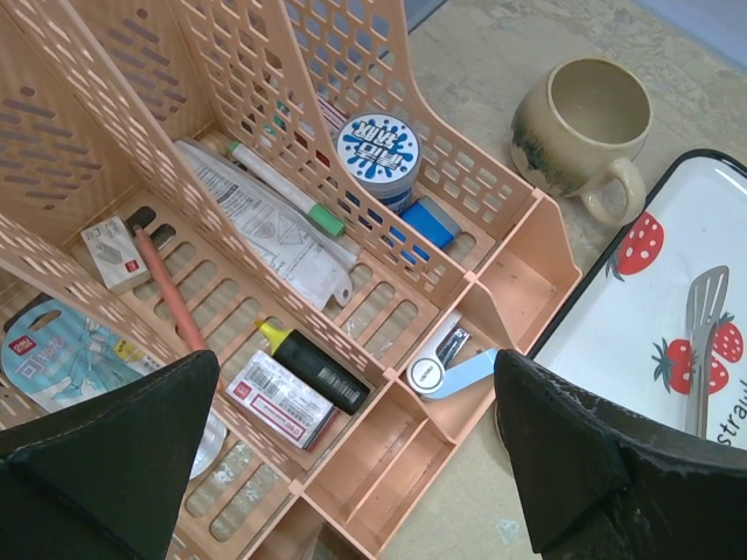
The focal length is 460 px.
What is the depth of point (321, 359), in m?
0.331
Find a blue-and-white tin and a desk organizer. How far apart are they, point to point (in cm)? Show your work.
Blue-and-white tin: at (377, 146), depth ≈ 32.6 cm
Desk organizer: at (110, 81), depth ≈ 18.4 cm
Difference in the image plane ≈ 11.0 cm
Depth difference = 32.6 - 18.4 = 14.2 cm
Distance = sqrt(difference in the image plane^2 + depth difference^2) = sqrt(11.0^2 + 14.2^2) = 18.0 cm
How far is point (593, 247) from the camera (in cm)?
40.1
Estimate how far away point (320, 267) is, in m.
0.346
